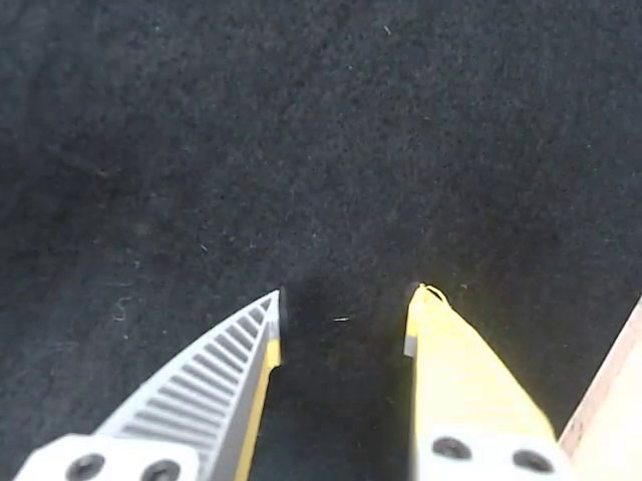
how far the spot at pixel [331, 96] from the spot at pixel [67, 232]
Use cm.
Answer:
8.6 cm
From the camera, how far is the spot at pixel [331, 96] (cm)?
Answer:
14.2 cm
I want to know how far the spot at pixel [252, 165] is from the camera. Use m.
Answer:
0.137 m
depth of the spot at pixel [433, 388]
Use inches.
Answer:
3.6 in
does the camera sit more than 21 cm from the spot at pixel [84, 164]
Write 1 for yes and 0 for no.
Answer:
0
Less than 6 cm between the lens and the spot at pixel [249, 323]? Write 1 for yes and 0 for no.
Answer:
0
